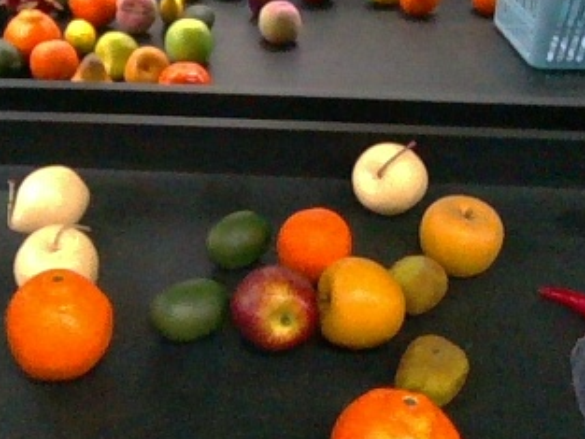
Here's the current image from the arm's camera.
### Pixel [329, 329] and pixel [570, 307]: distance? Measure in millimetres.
254 millimetres

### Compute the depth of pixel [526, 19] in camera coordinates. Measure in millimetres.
1315 millimetres

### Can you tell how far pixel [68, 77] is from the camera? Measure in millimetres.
1150 millimetres

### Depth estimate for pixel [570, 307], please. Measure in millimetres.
779 millimetres

